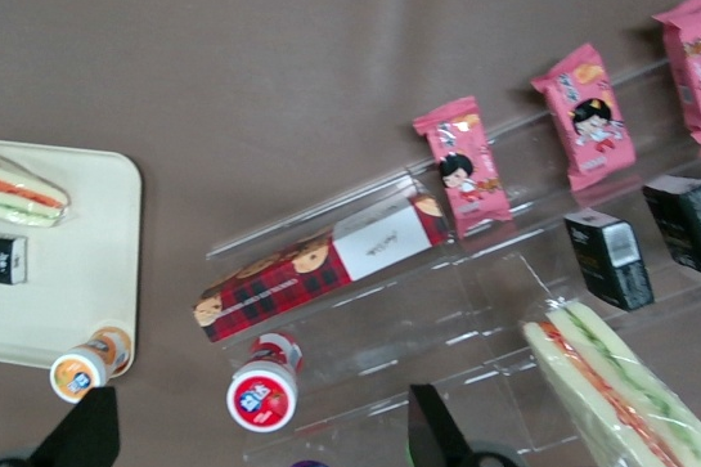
Operator: whats closer to the camera the tray seen at (82, 260) or the small black box seen at (606, 247)
Robot: The small black box
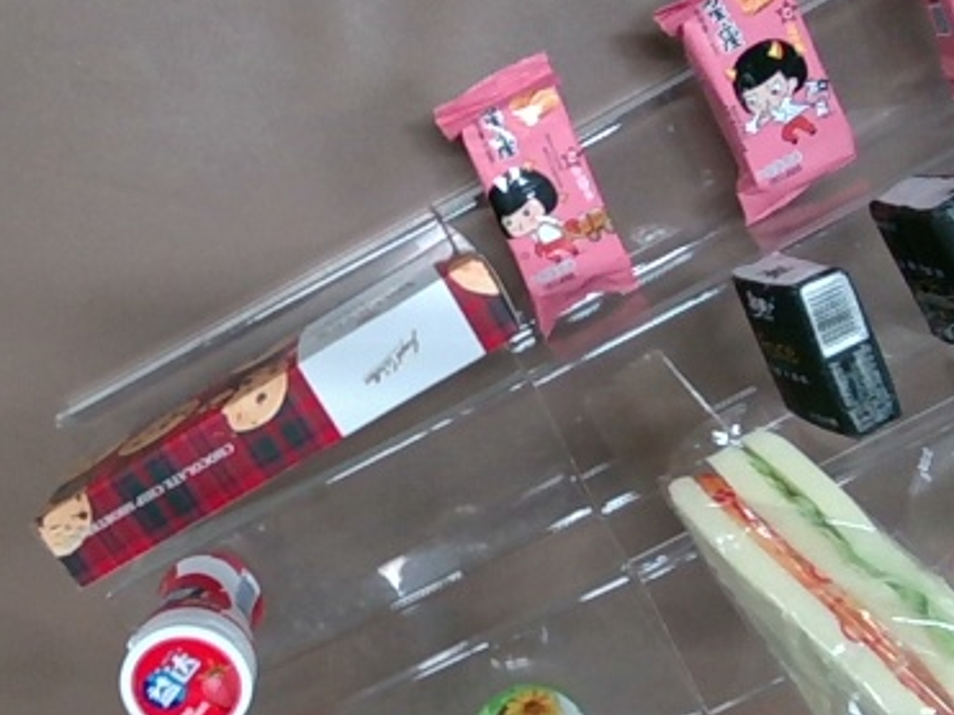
Operator: whats closer to the camera the sandwich seen at (909, 677) or the small black box seen at (806, 317)
Robot: The sandwich
